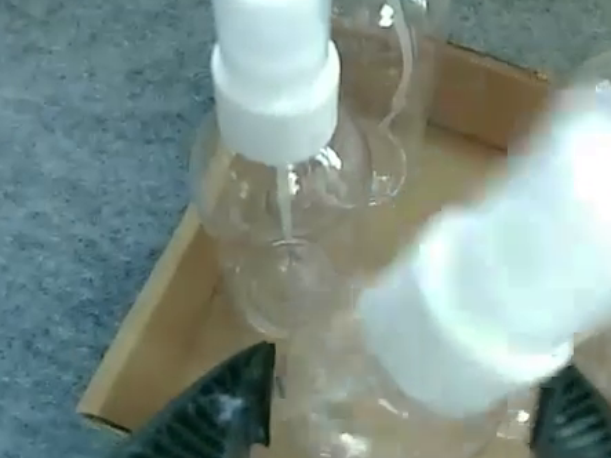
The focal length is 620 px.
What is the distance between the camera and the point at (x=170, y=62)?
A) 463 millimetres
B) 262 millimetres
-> B)
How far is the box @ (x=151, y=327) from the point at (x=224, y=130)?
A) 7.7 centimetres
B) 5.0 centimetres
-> A)
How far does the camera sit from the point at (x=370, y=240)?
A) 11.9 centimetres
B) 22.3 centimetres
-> B)
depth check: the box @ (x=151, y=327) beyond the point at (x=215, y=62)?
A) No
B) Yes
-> B)
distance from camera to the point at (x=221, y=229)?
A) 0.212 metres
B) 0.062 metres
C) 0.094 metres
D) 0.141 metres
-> D)
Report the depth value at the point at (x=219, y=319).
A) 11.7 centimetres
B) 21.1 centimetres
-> B)
